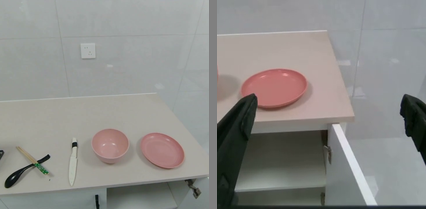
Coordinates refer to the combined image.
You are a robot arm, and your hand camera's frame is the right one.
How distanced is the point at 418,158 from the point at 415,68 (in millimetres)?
552

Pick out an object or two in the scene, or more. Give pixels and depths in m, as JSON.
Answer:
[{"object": "plate", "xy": [274, 87], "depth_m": 0.506}, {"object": "bare shelf", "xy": [280, 170], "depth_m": 0.702}]

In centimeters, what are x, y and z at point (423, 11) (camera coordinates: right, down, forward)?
(45.9, -42.1, 86.1)

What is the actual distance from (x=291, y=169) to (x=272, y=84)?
0.355 metres

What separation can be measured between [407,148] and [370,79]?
0.529 metres

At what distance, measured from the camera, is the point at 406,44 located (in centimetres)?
96.1

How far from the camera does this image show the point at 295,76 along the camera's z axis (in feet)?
1.716

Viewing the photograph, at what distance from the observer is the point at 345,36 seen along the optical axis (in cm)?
91.4

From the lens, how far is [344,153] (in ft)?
1.232

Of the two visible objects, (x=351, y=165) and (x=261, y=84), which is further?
(x=261, y=84)

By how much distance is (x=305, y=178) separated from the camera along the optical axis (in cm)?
68.3

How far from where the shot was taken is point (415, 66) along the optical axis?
1.058 metres

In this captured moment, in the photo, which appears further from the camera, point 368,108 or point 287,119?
point 368,108

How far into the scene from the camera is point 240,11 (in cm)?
80.4

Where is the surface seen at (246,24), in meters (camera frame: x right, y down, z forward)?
(-0.336, -0.362, 0.841)

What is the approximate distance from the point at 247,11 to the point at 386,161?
1101mm

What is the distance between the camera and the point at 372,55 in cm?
99.5

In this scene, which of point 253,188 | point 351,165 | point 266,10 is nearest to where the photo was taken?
point 351,165
